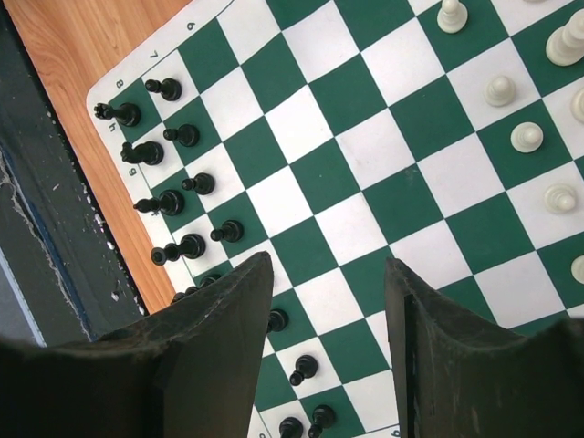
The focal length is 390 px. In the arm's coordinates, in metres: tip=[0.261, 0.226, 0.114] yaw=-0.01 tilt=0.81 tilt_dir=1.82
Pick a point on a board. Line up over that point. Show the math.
Board: pixel (369, 169)
Spot straight below the gripper: (376, 230)
Error right in the image ≈ -0.004 m
Error up in the image ≈ 0.038 m
Image right, in the arm's axes = (cos(yaw), sin(yaw)) = (cos(-0.01), sin(-0.01)) = (1.000, -0.010)
Image up, in the arm's axes = (-sin(yaw), cos(yaw)) = (0.010, 1.000)
Move = error right * image right + error up * image up = -0.004 * (1.000, -0.010) + 0.038 * (0.010, 1.000) = (-0.004, 0.038) m
New position = tip + move = (0.261, 0.226) + (-0.004, 0.038) = (0.257, 0.264) m
Length of the move = sqrt((-0.004)^2 + 0.038^2) = 0.038 m
Lined up to begin with (within 0.02 m)? 0.038 >= 0.02, so no
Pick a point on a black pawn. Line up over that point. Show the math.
Black pawn: pixel (167, 87)
Spot straight below the gripper: (376, 230)
Error right in the image ≈ -0.145 m
Error up in the image ≈ 0.097 m
Image right, in the arm's axes = (cos(yaw), sin(yaw)) = (cos(-0.01), sin(-0.01)) = (1.000, -0.010)
Image up, in the arm's axes = (-sin(yaw), cos(yaw)) = (0.010, 1.000)
Move = error right * image right + error up * image up = -0.145 * (1.000, -0.010) + 0.097 * (0.010, 1.000) = (-0.144, 0.098) m
New position = tip + move = (0.261, 0.226) + (-0.144, 0.098) = (0.117, 0.324) m
Length of the move = sqrt((-0.144)^2 + 0.098^2) = 0.174 m
Lined up to begin with (within 0.02 m)? 0.174 >= 0.02, so no
